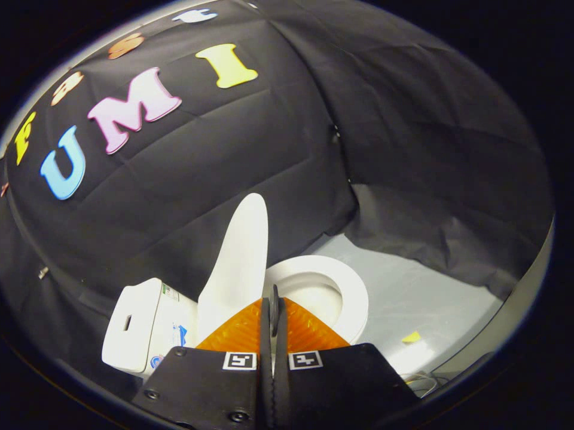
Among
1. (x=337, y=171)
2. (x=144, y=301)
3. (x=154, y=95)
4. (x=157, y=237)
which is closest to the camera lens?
(x=144, y=301)

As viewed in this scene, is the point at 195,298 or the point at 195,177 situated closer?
the point at 195,177

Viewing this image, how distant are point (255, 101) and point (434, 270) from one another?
3.334ft

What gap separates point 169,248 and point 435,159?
1.11m

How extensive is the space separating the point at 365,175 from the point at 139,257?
3.729 ft

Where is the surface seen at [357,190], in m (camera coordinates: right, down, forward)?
(0.369, -0.147, 0.979)

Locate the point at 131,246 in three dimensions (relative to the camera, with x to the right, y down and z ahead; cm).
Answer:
(-69.5, 15.4, 66.5)

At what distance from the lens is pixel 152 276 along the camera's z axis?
758mm

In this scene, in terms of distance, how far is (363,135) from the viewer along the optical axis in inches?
27.37

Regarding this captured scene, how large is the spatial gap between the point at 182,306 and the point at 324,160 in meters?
0.81

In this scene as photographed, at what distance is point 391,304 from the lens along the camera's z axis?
0.56 metres

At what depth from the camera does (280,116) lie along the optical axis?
663mm

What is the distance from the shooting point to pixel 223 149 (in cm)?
65.1

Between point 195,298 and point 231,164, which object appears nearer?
point 231,164

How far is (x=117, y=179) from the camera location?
54.3 centimetres

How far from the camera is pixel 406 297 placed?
553 millimetres

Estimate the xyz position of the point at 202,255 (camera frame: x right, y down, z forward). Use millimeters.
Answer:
(-375, 209, 804)

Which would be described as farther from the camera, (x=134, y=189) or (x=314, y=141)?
(x=314, y=141)

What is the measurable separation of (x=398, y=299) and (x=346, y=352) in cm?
68.6

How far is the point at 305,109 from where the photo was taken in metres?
0.68

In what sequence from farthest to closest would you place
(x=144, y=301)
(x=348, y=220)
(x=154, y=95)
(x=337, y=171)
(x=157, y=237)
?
(x=348, y=220)
(x=337, y=171)
(x=157, y=237)
(x=154, y=95)
(x=144, y=301)

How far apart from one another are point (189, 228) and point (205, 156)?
13.33 inches

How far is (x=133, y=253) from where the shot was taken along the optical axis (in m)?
0.68
